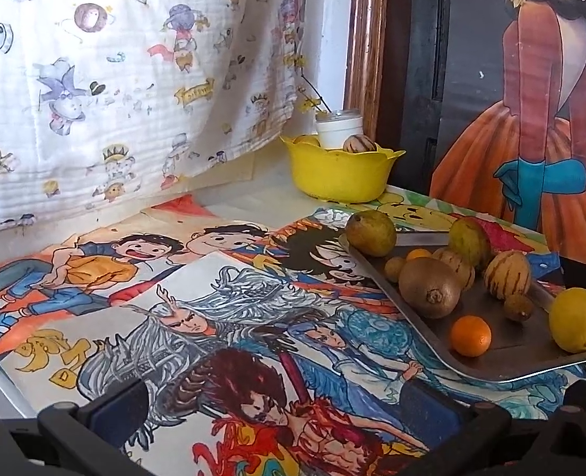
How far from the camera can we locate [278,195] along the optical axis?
0.687m

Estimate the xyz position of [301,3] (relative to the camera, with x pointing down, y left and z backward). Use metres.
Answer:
(-0.468, -0.022, -0.685)

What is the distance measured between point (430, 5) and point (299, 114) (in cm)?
51.1

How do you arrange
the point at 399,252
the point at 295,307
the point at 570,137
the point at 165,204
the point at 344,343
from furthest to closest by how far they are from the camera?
the point at 570,137 → the point at 165,204 → the point at 399,252 → the point at 295,307 → the point at 344,343

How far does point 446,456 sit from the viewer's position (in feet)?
0.217

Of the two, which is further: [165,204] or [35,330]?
[165,204]

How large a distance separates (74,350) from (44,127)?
213 millimetres

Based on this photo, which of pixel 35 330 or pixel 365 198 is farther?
pixel 365 198

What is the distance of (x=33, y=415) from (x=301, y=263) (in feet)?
1.003

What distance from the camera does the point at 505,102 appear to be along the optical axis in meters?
0.828

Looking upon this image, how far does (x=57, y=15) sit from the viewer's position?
0.275 m

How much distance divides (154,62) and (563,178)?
0.919 meters

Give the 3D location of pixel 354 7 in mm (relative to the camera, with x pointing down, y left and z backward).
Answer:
(-491, -133, -724)

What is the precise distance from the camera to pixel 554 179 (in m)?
0.816

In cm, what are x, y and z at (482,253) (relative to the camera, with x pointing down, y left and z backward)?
(1.4, -22.1, -42.4)

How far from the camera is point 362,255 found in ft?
1.376

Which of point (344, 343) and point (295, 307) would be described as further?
point (295, 307)

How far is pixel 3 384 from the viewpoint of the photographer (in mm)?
186

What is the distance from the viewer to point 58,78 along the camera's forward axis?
11.60 inches

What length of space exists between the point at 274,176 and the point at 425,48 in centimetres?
54.0

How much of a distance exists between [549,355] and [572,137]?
768 millimetres

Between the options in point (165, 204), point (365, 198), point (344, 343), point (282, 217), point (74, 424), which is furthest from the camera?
point (365, 198)

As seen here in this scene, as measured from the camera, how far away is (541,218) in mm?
857
